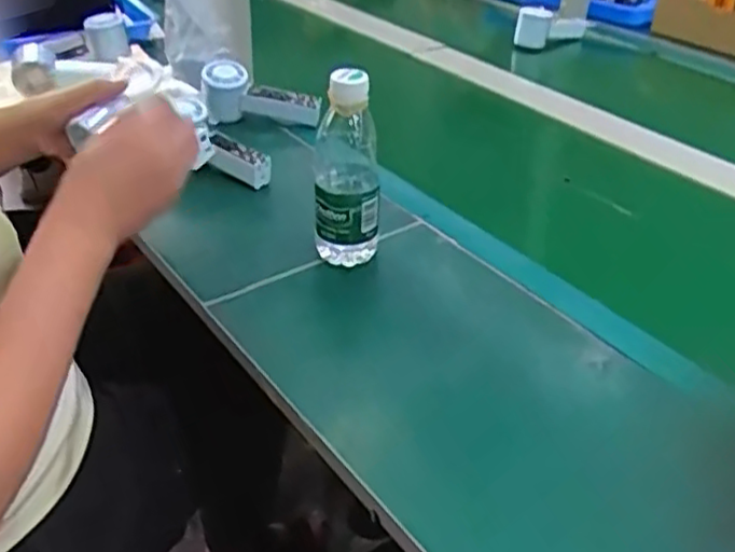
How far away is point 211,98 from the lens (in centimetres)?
98.7

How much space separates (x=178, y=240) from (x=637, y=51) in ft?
3.23

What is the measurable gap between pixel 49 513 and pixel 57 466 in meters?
0.04

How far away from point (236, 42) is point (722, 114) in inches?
36.19

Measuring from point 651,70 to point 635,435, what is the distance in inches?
37.96

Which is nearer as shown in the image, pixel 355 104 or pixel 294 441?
pixel 355 104

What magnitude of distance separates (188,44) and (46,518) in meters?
0.72

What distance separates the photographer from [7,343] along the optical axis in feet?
1.76

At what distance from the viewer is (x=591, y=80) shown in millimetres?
1516

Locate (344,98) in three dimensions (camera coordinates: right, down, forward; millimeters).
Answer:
(-20, -156, 660)

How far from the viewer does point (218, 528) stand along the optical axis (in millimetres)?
1253

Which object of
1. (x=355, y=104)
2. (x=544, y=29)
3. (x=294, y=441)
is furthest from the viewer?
(x=544, y=29)

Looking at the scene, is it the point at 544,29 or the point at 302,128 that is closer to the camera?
the point at 302,128

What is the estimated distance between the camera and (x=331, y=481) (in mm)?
1300

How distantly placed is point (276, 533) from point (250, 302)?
0.73 metres

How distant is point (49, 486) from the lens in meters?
0.64

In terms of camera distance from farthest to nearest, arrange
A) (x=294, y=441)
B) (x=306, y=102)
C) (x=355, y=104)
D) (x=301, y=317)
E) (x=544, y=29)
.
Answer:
(x=544, y=29), (x=294, y=441), (x=306, y=102), (x=301, y=317), (x=355, y=104)

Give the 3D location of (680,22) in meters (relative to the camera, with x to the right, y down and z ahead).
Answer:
(0.593, -0.481, 1.421)

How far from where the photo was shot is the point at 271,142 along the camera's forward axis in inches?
40.22

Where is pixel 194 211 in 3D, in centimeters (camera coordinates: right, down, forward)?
(-18.8, -7.0, 81.3)

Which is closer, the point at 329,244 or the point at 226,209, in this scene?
the point at 329,244

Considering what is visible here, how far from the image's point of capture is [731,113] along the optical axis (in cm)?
140.3

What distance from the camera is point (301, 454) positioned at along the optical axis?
4.210ft
